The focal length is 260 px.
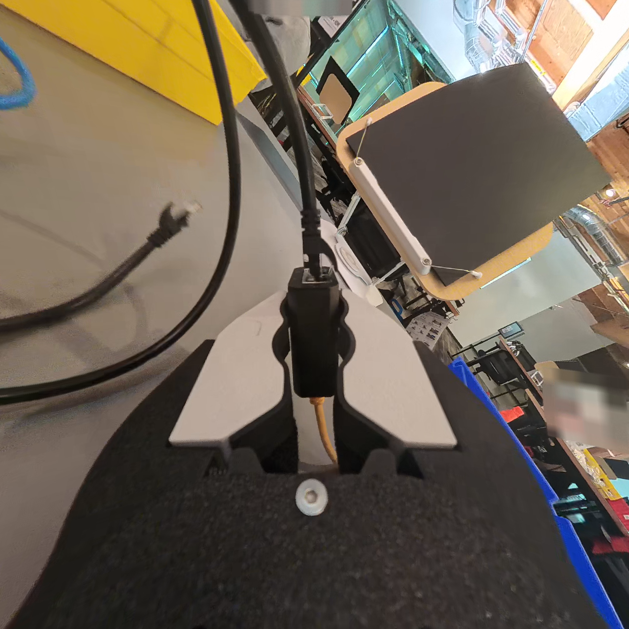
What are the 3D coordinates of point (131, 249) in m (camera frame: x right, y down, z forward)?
(-0.125, -0.044, 0.179)

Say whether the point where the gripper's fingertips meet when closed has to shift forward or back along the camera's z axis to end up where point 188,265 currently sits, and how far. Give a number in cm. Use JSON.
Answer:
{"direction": "forward", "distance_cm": 6.8}

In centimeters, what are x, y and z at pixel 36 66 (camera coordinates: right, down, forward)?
(-21.3, -19.0, 20.2)

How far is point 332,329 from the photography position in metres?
0.11

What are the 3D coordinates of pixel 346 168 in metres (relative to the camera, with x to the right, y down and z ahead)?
(0.053, -0.241, 0.436)

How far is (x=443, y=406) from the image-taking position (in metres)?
0.07

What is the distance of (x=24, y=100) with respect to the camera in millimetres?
146

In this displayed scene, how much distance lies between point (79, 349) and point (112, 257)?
6.7 cm

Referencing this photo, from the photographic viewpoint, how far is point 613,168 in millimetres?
3631

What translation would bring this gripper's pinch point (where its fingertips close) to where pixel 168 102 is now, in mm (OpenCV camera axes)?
(-186, -263, 195)

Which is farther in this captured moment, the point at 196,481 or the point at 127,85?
the point at 127,85

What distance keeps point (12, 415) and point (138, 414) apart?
0.08 m

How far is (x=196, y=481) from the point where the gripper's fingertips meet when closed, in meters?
0.10

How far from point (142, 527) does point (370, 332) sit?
3.11 inches

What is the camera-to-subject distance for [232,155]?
0.400ft

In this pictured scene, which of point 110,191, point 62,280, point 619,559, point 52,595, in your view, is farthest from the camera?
point 619,559

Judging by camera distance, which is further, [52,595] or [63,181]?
[63,181]

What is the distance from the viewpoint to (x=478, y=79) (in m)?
0.47

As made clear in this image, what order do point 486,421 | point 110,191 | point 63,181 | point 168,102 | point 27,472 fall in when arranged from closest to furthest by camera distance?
point 486,421 < point 27,472 < point 63,181 < point 110,191 < point 168,102

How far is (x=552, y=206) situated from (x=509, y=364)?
4244 mm

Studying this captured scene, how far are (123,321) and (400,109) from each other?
1.687 ft

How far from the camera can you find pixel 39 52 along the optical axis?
0.695 feet

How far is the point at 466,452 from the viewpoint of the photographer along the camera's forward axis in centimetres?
6.0

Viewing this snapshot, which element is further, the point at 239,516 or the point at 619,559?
the point at 619,559

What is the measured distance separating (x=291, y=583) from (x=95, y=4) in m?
0.40

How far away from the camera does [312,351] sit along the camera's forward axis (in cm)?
11.4

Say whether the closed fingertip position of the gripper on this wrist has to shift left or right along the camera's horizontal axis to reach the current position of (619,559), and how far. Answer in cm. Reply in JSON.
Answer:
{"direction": "right", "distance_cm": 196.4}
